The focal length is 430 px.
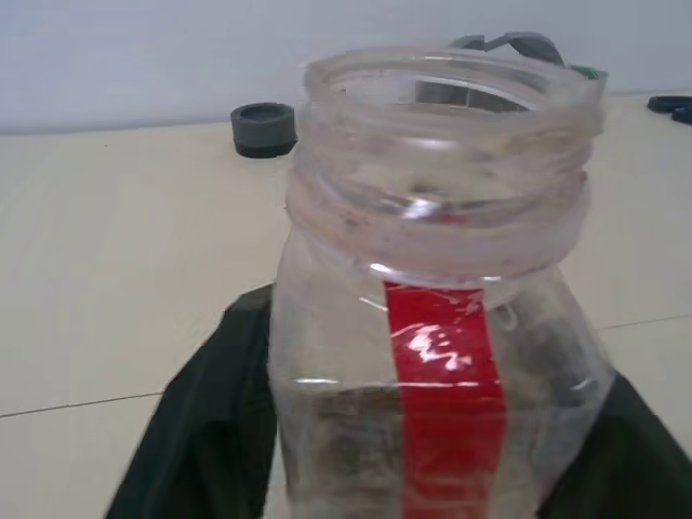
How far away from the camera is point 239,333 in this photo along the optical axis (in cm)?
7.1

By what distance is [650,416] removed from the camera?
0.220 ft

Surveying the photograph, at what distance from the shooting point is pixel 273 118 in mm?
422

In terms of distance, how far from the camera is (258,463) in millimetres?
64

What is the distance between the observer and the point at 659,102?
1.755ft

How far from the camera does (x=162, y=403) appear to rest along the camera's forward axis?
6.4 cm

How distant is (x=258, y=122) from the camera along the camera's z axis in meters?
0.419

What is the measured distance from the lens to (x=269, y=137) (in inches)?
16.58
